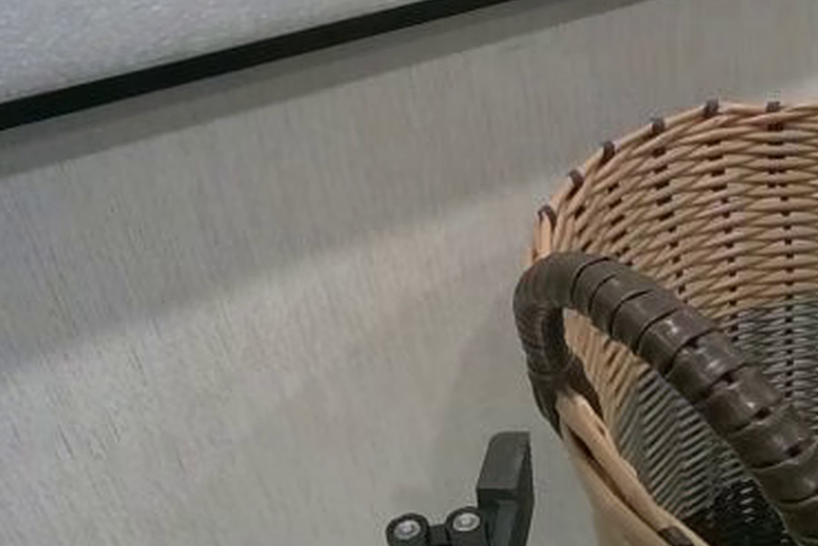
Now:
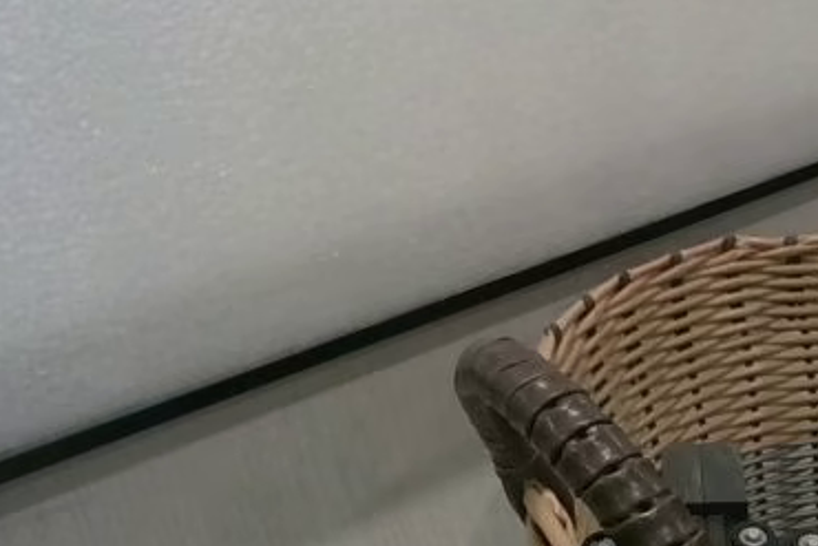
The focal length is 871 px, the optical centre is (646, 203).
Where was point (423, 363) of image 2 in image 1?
[349, 96]
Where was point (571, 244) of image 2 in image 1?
out of view
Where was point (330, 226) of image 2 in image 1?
out of view
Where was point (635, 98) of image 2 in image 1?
out of view
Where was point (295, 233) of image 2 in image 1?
out of view
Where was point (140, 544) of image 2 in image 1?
[2, 276]
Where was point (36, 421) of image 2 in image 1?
out of view
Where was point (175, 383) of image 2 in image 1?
[30, 80]
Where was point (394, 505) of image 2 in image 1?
[313, 255]
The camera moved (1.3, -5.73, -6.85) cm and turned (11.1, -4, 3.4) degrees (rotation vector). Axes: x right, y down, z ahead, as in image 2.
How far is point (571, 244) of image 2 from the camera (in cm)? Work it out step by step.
In image 1: out of view, so can't triangulate
Estimated depth ≈ 55.6 cm
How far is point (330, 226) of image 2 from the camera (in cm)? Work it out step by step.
In image 1: out of view, so can't triangulate
Estimated depth ≈ 47.3 cm
